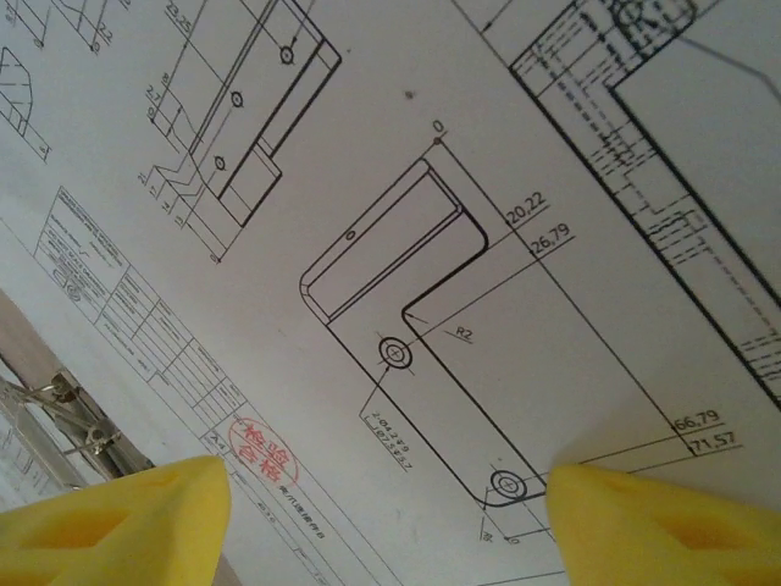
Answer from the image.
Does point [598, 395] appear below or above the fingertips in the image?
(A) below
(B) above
B
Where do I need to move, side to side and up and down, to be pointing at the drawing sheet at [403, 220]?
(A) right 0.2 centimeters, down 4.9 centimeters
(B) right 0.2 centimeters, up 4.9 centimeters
B
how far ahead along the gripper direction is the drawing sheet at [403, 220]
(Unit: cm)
1.0 centimeters
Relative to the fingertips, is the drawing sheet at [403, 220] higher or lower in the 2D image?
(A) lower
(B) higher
B
